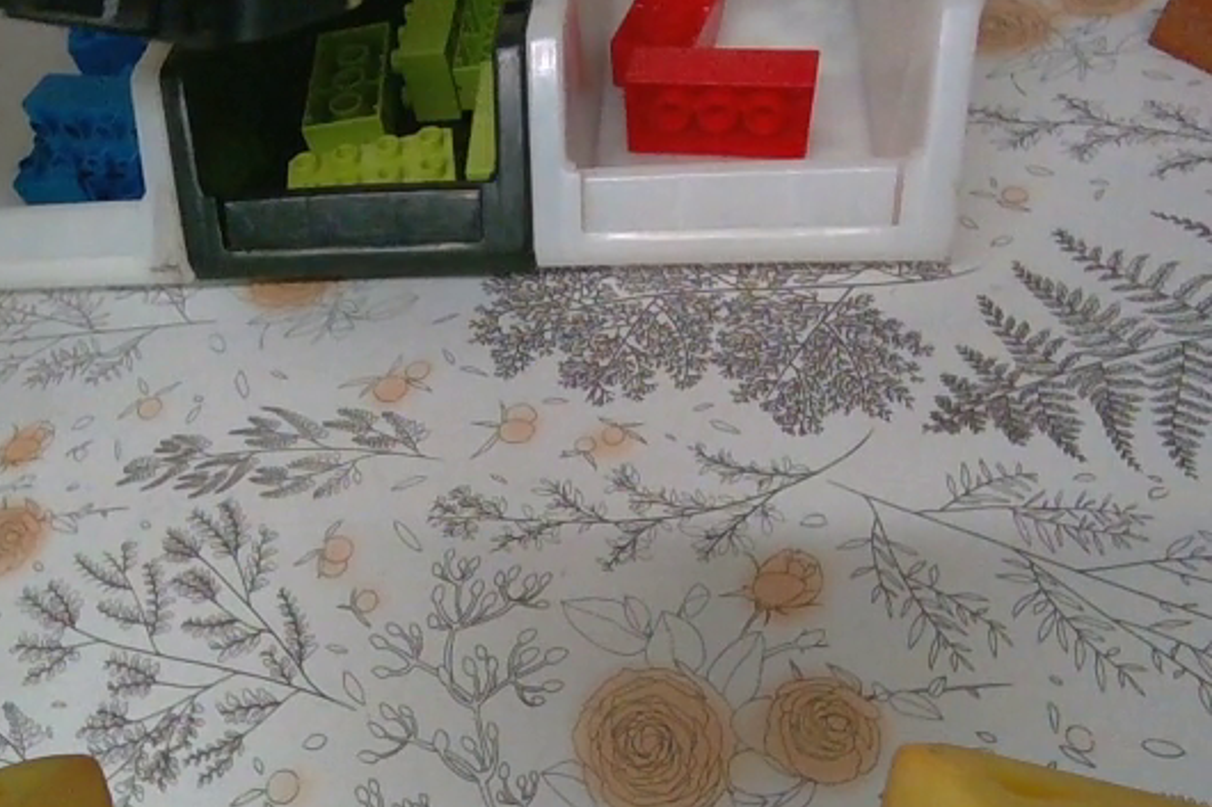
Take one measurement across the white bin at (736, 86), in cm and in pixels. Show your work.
Real span ≈ 12.0 cm
Edge pixels: (529, 86), (968, 86)
Apparent span = 968 - 529 = 439 px
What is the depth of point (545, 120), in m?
0.262
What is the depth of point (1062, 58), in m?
0.323
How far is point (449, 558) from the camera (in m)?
0.262
